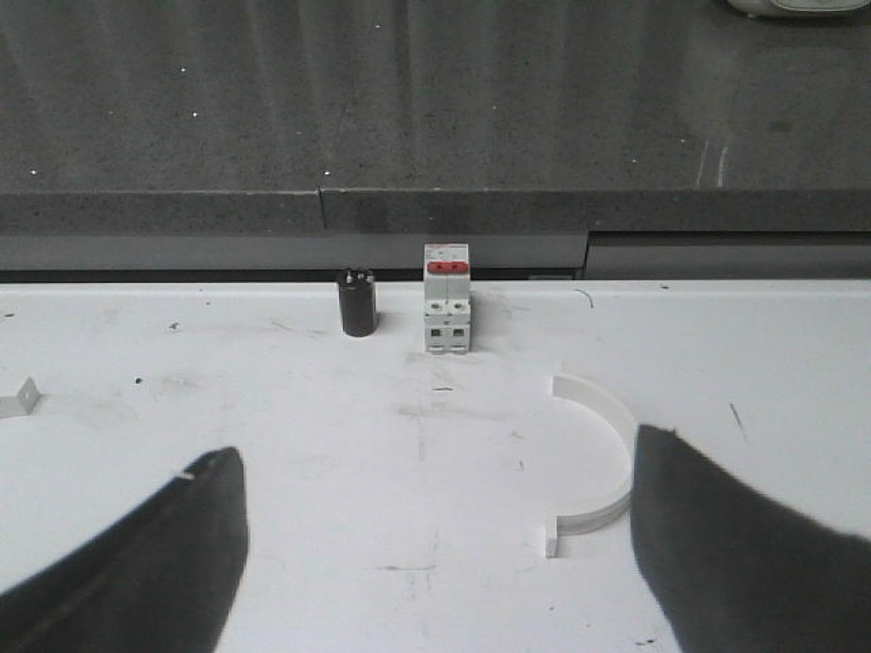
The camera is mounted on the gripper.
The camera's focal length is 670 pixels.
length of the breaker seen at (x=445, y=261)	8.5 cm.
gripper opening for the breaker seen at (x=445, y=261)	3.5 cm.
